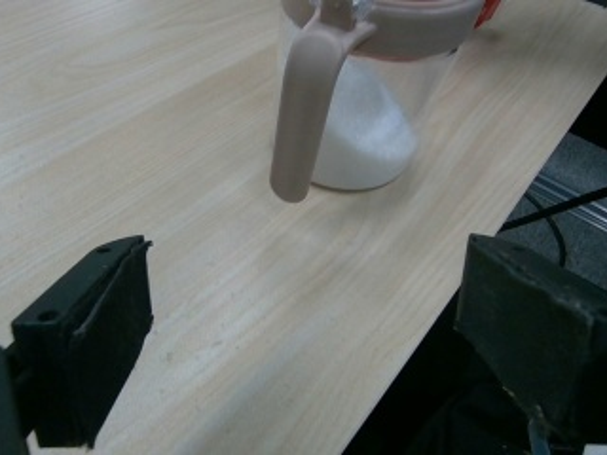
In the actual world, pixel (x=67, y=27) is how far from pixel (x=99, y=165), in cm? Leave out the unit.
14.5
Pick the nearer of pixel (x=99, y=165) and pixel (x=67, y=27).
pixel (x=99, y=165)
How far is pixel (x=310, y=429) from me, looking through this camera, in cm? Leave out the unit.
14.4
Pixel (x=95, y=69) — depth, in cm? Leave out the unit.
25.0
Camera-to-pixel (x=93, y=42) range, in cm? Leave out the unit.
26.7
Checking: how far is pixel (x=367, y=173) from my camera right now, in cm? Leave out the unit.
20.7
Tell me how far into the scene pixel (x=289, y=237) sits, measured from the camera. I need it in cm. Leave out the unit.
19.3
